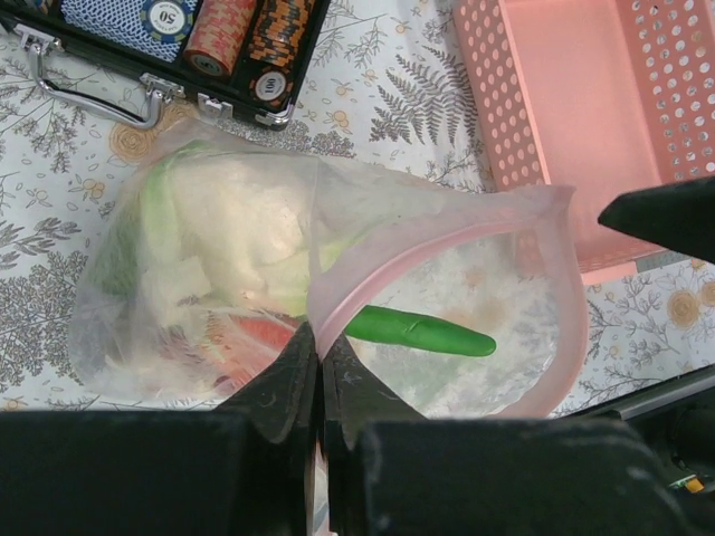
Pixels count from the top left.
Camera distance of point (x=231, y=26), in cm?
37.3 centimeters

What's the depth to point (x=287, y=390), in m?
0.090 meters

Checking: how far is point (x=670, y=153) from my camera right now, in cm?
50.6 centimeters

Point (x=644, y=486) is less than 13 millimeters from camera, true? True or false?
False

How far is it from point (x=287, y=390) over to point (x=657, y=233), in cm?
13.2 centimeters

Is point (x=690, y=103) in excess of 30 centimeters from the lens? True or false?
True

